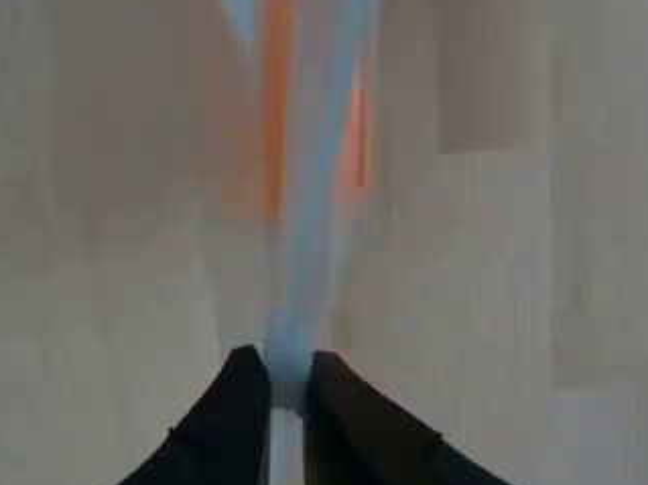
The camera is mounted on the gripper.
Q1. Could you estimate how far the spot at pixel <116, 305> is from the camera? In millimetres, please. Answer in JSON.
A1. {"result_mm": 221}

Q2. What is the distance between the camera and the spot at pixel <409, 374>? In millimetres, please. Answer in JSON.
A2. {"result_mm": 251}

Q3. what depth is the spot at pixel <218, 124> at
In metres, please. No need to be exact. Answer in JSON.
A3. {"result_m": 0.22}

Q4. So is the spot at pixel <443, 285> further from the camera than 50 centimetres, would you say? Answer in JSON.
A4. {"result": false}

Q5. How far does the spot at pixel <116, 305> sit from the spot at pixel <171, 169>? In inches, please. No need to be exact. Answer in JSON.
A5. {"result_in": 2}

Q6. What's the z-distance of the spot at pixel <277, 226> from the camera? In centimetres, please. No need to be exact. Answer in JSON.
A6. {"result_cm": 23}

